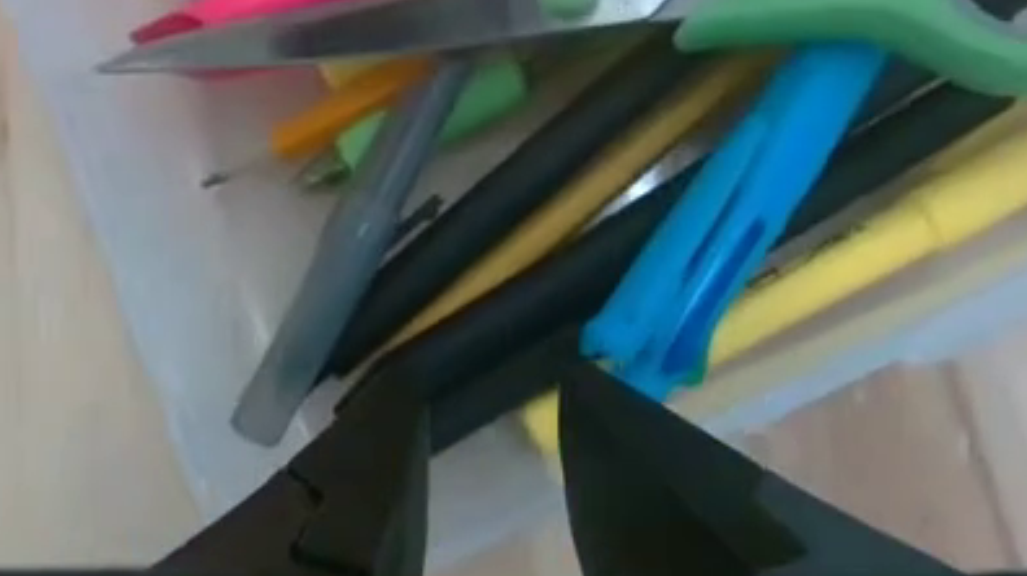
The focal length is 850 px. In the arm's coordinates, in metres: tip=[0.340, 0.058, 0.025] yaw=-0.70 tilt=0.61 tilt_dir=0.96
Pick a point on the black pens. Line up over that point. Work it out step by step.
Black pens: pixel (543, 193)
Where the gripper would land: (494, 411)
Offset right in the picture ≈ 0.008 m
Offset up in the picture ≈ 0.034 m
Picture right, in the arm's axes = (cos(yaw), sin(yaw)) = (cos(-0.70), sin(-0.70)) = (0.765, -0.644)
Picture up, in the arm's axes = (-sin(yaw), cos(yaw)) = (0.644, 0.765)
Move = offset right × picture right + offset up × picture up = 0.008 × (0.765, -0.644) + 0.034 × (0.644, 0.765) = (0.028, 0.021) m
New position = tip + move = (0.340, 0.058) + (0.028, 0.021) = (0.368, 0.079) m
Distance to move = √(0.028² + 0.021²) = 0.035 m
Lined up to begin with (within 0.02 m)? 0.035 ≥ 0.02, so no
